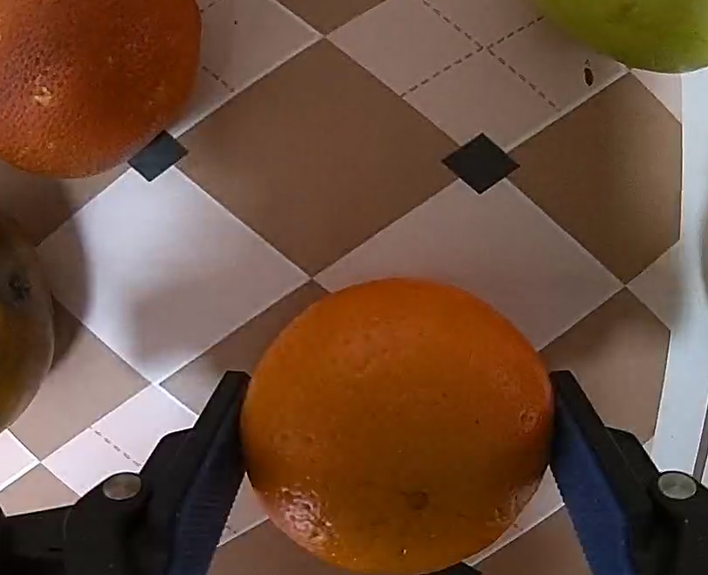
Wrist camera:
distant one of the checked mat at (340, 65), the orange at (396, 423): The checked mat.
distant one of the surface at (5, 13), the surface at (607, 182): The surface at (607, 182).
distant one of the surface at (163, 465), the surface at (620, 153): The surface at (620, 153).
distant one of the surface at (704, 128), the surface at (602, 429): The surface at (704, 128).
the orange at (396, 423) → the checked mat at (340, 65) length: 0.086 m.
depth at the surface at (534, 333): 0.136 m.
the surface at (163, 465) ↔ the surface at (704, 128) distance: 0.162 m.
